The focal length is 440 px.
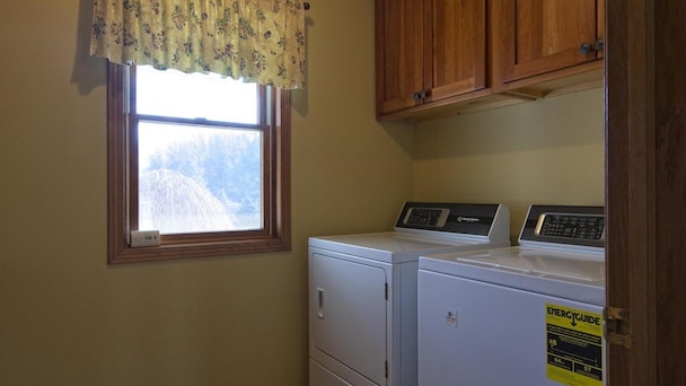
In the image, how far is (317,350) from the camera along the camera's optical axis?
7.50 feet

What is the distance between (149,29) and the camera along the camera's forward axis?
6.33 feet

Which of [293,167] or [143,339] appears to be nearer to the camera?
[143,339]

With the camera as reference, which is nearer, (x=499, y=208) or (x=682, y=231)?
(x=682, y=231)

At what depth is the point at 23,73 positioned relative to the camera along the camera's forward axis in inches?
71.6

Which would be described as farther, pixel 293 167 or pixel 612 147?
pixel 293 167

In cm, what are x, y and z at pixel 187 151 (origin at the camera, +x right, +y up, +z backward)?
(-78, 21, -222)

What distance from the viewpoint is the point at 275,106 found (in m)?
2.42

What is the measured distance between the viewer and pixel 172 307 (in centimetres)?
211

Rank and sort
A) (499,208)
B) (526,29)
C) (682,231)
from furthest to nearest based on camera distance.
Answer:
(499,208) > (526,29) > (682,231)

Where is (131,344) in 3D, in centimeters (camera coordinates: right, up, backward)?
(-96, -69, -202)

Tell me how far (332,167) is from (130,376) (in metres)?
1.44

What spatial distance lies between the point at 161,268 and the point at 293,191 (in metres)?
0.77

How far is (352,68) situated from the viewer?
8.62 ft

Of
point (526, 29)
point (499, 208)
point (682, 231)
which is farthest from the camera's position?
point (499, 208)

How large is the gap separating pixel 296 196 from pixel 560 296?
1516mm

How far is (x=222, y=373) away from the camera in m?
2.23

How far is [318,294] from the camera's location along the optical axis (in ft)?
7.44

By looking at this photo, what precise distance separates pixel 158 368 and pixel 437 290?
1.39 m

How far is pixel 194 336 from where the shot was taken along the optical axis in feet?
7.10

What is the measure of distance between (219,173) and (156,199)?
0.33 meters

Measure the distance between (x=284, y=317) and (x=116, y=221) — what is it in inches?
38.6

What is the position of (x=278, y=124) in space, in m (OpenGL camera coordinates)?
(-0.35, 0.37, -2.40)
